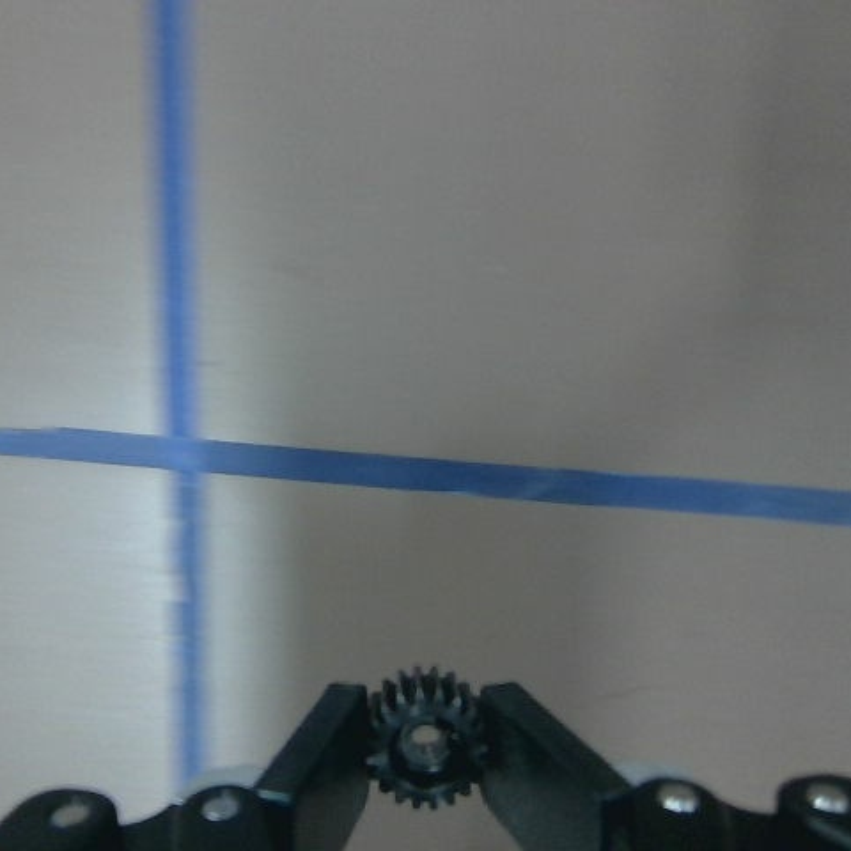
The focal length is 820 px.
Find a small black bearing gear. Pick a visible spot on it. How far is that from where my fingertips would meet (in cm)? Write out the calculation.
Where the fingertips would meet: at (421, 723), depth: about 16.0 cm
Small black bearing gear: at (429, 752), depth: about 13.0 cm
Forward = object depth - fingertip depth = 13.0 - 16.0 = -3.0 cm
Right of the fingertips: about -0.1 cm
Down from the fingertips: about -0.6 cm
Distance = sqrt(forward^2 + right^2 + down^2) = sqrt((-3.0)^2 + (-0.1)^2 + (-0.6)^2) = 3.1 cm
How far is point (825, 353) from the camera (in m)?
0.223
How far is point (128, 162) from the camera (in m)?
0.232
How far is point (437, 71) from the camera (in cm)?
22.0
